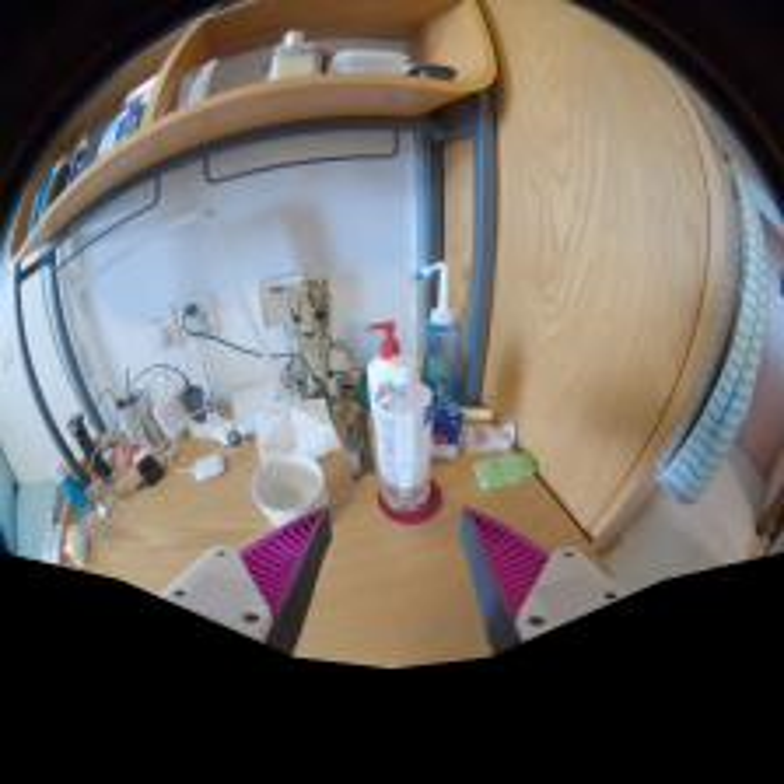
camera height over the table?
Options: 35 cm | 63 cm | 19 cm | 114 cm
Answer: 35 cm
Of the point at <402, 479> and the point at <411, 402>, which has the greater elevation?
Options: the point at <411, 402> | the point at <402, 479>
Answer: the point at <411, 402>
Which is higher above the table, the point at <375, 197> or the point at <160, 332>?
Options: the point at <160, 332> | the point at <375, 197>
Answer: the point at <375, 197>
